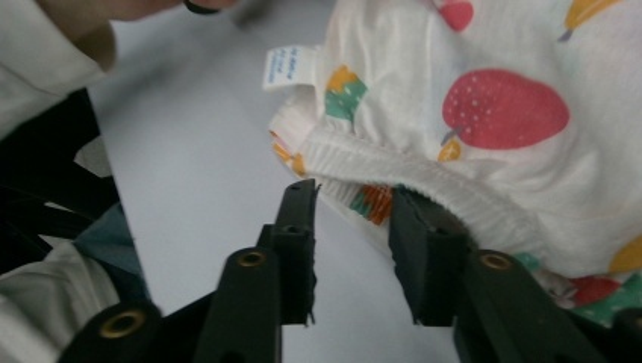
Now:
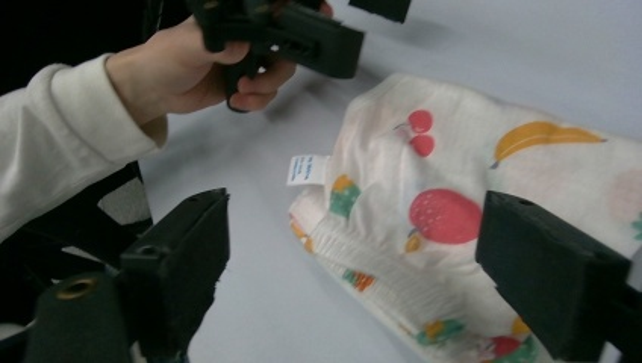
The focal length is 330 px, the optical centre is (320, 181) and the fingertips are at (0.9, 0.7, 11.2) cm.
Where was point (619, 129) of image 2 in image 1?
out of view
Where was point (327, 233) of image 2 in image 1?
[324, 143]
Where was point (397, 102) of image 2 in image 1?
out of view
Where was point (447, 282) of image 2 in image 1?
[510, 200]
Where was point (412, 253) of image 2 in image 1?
[452, 162]
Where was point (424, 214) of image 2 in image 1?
[467, 107]
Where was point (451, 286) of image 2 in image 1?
[519, 206]
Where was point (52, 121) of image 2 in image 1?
out of view
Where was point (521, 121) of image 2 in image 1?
out of view
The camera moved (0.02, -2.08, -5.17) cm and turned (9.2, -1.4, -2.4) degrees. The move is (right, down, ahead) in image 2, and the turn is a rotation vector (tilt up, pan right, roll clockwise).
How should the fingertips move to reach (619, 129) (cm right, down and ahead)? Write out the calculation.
Match in image 1: out of view, so can't triangulate
Estimated depth ≈ 16.2 cm
Right of the camera = (x - centre x) × depth / focal length = (619 - 320) × 16.2 / 330 = 14.7 cm
Down from the camera = (y - centre y) × depth / focal length = (129 - 181) × 16.2 / 330 = -2.6 cm
Offset = (right, down, depth) - fingertips = (14.7, -2.6, 16.2) - (0.9, 0.7, 11.2) = (13.8, -3.3, 5.0) cm
Between the fingers? no
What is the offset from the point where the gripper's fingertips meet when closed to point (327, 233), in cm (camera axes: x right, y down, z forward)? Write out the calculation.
Match in image 1: (324, 143)
Lens distortion: small
Corrected for the turn = (324, 143) rotated by (-9.2, 1.4, 2.4) degrees = (333, 197)
Parallax in y = 197 - 233 = -36 px
Pixels from centre = 197 - 181 = 16 px
Depth = (focal length × move down - pixels from centre × move ahead) / parallax = (330 × (-2.08) - 16 × (-5.17)) / (-36) = (-686.4 - (-82.72)) / (-36) = -603.68 / (-36) = 16.8 cm
Right of the camera = (x - centre x) × depth / focal length = (327 - 320) × 16.8 / 330 = 0.4 cm
Down from the camera = (y - centre y) × depth / focal length = (233 - 181) × 16.8 / 330 = 2.6 cm
Offset = (right, down, depth) - fingertips = (0.4, 2.6, 16.8) - (0.9, 0.7, 11.2) = (-0.5, 1.9, 5.6) cm
Between the fingers? no
